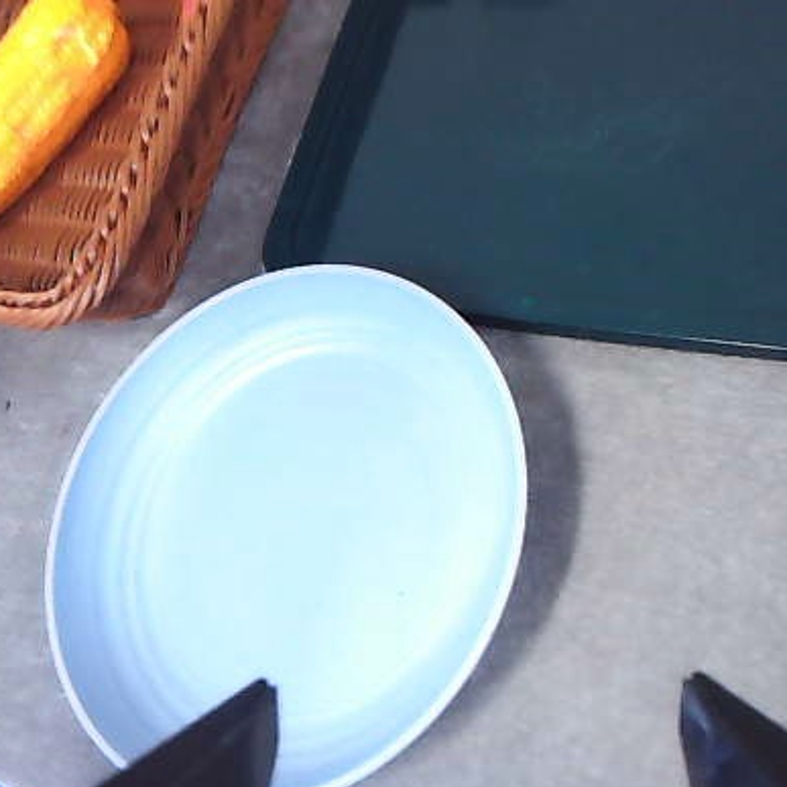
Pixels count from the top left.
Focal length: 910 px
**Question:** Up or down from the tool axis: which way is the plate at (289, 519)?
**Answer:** Move the gripper down.

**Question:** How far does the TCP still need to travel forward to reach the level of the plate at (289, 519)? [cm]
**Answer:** 21.8 cm or so.

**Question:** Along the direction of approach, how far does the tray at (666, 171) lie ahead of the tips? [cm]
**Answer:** Close to 24.4 cm.

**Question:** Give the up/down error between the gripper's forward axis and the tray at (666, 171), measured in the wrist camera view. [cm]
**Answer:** Offset is 5.8 cm up.

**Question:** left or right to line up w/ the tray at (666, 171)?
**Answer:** Right, as far as I can tell.

